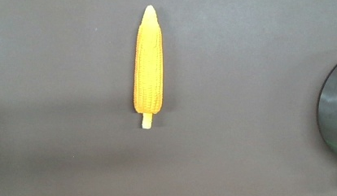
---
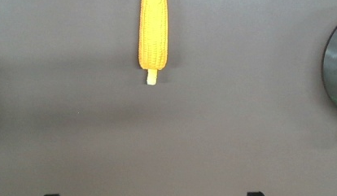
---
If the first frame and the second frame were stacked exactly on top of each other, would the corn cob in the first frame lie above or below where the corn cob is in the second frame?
Below.
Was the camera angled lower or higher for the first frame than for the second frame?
Higher.
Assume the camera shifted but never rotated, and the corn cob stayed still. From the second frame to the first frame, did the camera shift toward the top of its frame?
Yes.
